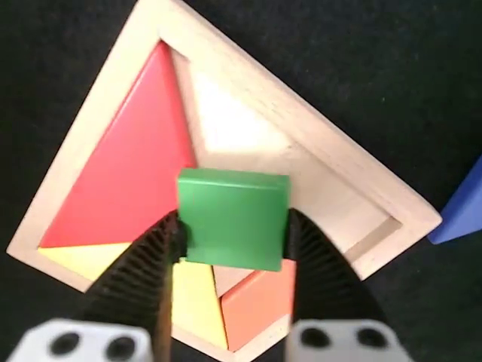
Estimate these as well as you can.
If the arms must not cross, with one working from the image's left and the other from its right, which object goes to the left arm, the blue triangle or the green square?
=> the green square
To push the blue triangle closer to the green square, which way in the camera image should the gripper shove it, right or left?
=> left
